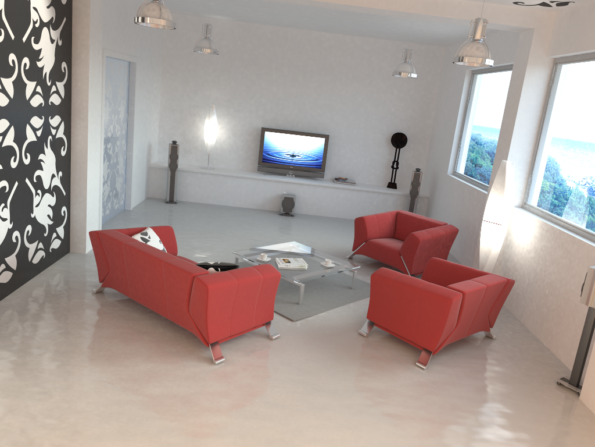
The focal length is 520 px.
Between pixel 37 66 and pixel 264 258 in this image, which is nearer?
pixel 37 66

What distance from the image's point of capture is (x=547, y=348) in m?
5.33

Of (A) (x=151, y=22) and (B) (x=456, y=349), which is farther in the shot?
(B) (x=456, y=349)

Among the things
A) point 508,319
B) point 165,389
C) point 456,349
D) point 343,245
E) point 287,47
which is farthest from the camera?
point 287,47

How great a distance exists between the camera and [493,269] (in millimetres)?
6672

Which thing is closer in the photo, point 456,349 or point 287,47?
point 456,349

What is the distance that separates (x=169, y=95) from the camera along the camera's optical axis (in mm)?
10252

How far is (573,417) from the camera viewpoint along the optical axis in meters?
4.11

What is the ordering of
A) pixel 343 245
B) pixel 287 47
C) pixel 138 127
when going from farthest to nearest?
pixel 287 47, pixel 138 127, pixel 343 245

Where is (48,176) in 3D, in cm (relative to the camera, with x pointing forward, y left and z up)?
(571, 276, 52)

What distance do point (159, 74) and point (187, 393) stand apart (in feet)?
25.2

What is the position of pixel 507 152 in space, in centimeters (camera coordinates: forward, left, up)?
(635, -259, 87)

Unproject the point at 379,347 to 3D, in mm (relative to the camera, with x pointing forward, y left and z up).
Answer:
(4916, -784, -1184)

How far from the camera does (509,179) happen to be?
597cm

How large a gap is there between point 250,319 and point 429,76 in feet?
24.3

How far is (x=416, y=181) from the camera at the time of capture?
32.1ft

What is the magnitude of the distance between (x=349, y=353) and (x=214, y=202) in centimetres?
604

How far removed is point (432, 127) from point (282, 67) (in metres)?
3.26

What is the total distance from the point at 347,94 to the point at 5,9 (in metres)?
6.83

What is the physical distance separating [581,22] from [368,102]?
5208mm

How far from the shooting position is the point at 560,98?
588cm

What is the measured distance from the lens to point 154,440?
3.28 meters

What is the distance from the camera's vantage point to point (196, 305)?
13.9 ft
